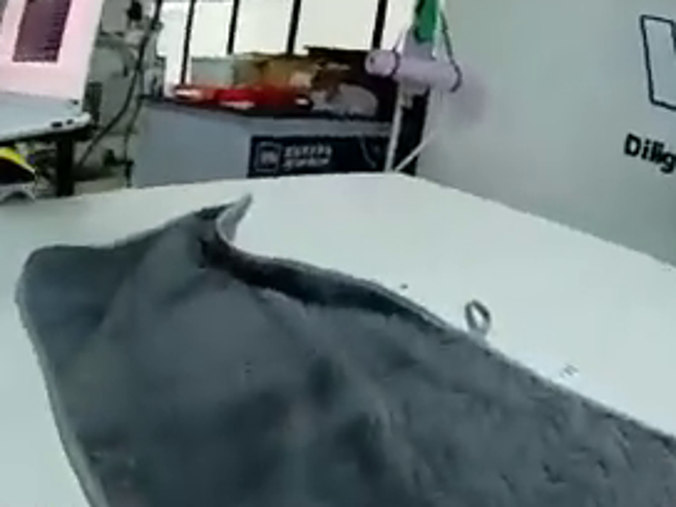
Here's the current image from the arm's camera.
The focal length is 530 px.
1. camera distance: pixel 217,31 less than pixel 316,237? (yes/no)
No.
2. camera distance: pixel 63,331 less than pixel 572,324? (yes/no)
Yes.
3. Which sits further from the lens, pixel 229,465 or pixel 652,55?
Pixel 652,55.
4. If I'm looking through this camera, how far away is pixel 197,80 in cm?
284.6cm.
